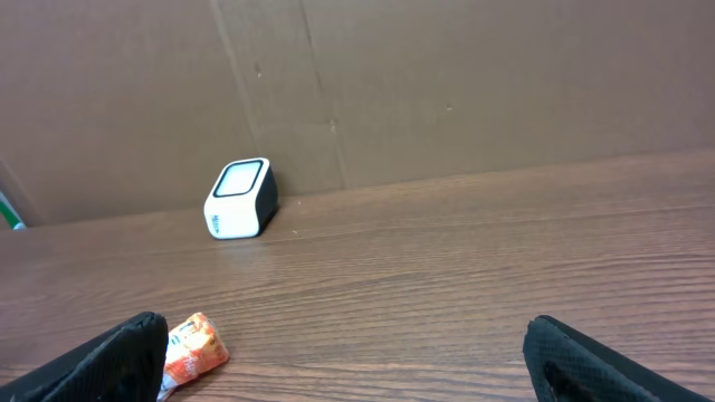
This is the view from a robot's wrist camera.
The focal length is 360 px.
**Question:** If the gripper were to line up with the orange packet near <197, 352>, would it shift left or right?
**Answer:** Left.

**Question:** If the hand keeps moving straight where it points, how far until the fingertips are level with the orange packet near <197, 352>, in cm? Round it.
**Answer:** Roughly 16 cm.

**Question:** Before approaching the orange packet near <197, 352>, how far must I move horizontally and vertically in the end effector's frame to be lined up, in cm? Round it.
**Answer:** Left by 14 cm and down by 18 cm.

